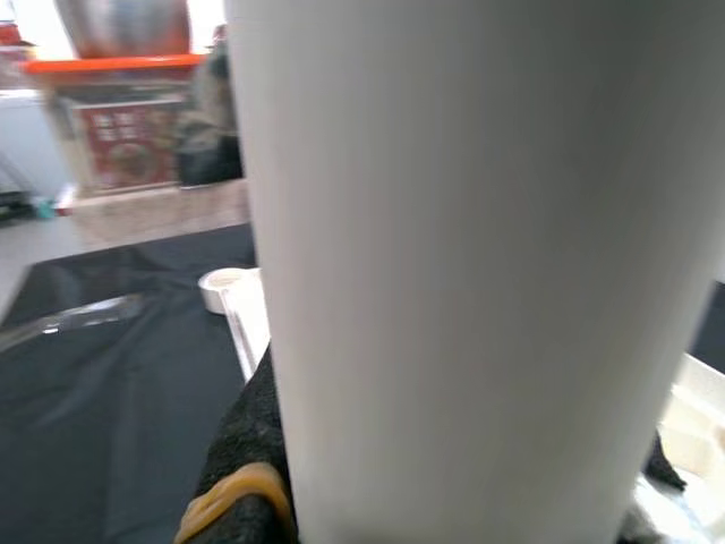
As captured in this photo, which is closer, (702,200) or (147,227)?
(702,200)

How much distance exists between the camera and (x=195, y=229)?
1079 mm

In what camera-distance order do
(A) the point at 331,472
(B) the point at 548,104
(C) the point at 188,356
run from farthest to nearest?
(C) the point at 188,356 > (A) the point at 331,472 > (B) the point at 548,104

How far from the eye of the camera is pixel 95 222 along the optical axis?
3.295ft

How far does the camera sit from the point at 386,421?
0.06 m

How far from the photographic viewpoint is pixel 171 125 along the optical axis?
1031 mm

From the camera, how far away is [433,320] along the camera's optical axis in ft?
0.16

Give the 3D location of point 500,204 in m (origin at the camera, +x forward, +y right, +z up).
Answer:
(0.043, 0.013, 0.006)

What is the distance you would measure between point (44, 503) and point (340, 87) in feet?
1.42

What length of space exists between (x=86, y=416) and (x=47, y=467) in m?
0.06

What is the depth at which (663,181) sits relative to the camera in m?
0.04

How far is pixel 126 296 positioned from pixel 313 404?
0.65 meters

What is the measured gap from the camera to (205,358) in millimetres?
488

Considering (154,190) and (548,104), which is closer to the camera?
(548,104)

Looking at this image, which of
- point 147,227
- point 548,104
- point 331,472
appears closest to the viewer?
point 548,104

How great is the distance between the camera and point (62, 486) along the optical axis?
0.36 m

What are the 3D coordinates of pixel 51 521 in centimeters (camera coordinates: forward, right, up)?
(33.2, -22.6, -18.5)

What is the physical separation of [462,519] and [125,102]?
1.13 m

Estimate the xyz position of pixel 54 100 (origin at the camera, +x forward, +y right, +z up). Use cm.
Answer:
(93.9, -63.7, 34.4)

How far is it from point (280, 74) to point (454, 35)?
0.02 m

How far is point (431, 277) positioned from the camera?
4.7 centimetres

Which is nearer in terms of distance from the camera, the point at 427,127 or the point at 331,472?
the point at 427,127

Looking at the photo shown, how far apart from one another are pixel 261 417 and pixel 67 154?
1131mm
